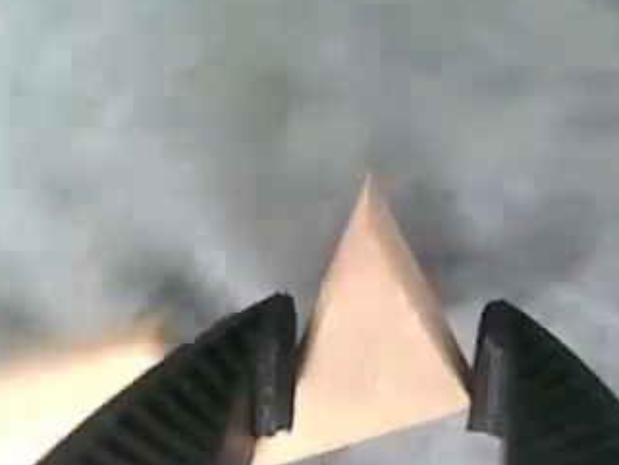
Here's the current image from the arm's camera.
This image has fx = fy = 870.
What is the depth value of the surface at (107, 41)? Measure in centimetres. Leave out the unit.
11.1
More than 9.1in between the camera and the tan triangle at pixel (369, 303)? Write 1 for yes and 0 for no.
0
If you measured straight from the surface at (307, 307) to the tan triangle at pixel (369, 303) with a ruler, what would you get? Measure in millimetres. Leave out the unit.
13
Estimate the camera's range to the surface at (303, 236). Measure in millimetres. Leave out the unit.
125
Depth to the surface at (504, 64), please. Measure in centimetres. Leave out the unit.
11.0
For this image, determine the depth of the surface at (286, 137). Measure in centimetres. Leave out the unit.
11.7
